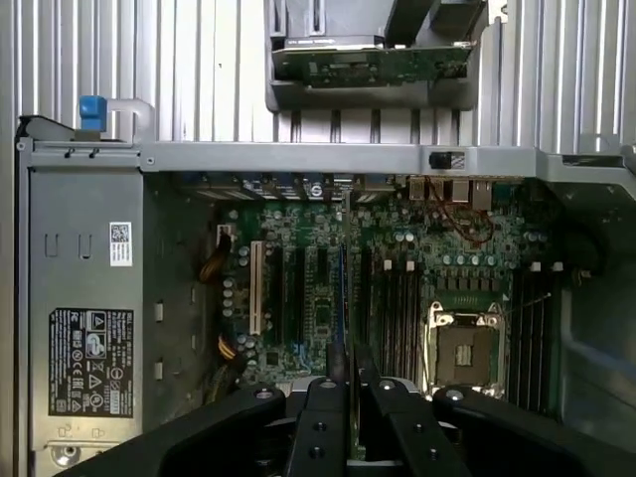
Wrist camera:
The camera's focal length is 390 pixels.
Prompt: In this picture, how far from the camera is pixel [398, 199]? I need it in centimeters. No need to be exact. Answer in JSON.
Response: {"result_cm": 37}

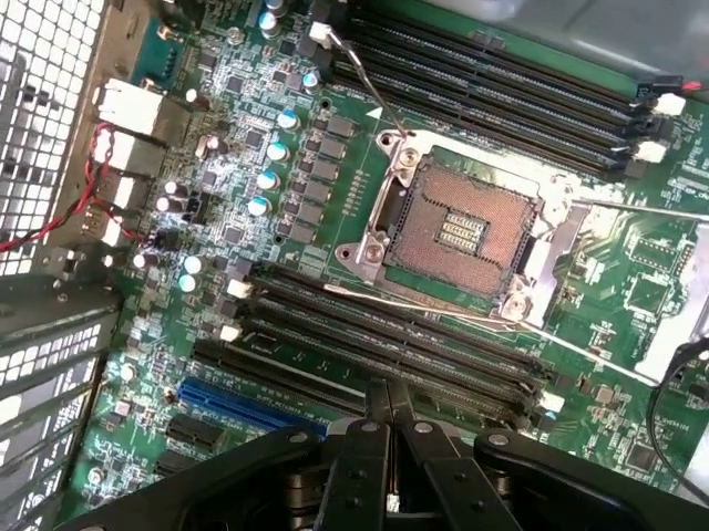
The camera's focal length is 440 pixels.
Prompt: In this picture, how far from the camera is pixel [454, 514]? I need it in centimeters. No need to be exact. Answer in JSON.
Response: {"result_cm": 7}

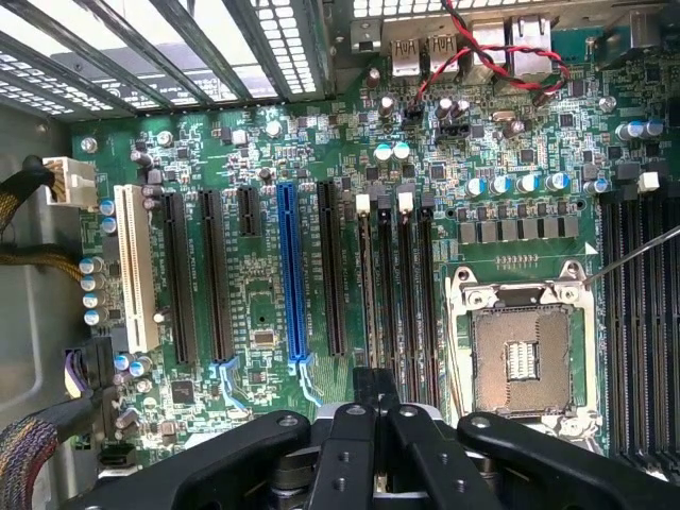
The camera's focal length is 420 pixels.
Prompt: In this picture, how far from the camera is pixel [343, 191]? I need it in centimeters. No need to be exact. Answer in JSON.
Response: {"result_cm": 22}

